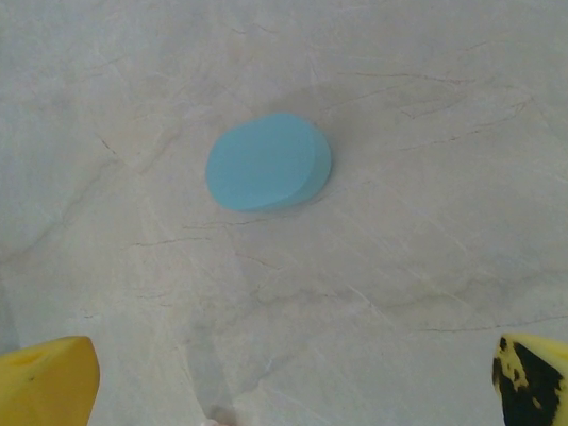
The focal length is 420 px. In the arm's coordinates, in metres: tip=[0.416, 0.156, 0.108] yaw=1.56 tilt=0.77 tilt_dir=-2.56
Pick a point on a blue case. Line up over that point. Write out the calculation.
Blue case: pixel (269, 163)
Spot straight below the gripper: (401, 313)
Offset right in the image ≈ -0.049 m
Offset up in the image ≈ 0.065 m
Image right, in the arm's axes = (cos(yaw), sin(yaw)) = (cos(1.56), sin(1.56)) = (0.011, 1.000)
Image up, in the arm's axes = (-sin(yaw), cos(yaw)) = (-1.000, 0.011)
Move = offset right · image right + offset up · image up = -0.049 · (0.011, 1.000) + 0.065 · (-1.000, 0.011) = (-0.066, -0.048) m
Target = tip + move = (0.416, 0.156) + (-0.066, -0.048) = (0.350, 0.108) m
Length of the move = √((-0.066)² + (-0.048)²) = 0.082 m
Lined up to begin with (within 0.02 m)? 0.082 ≥ 0.02, so no
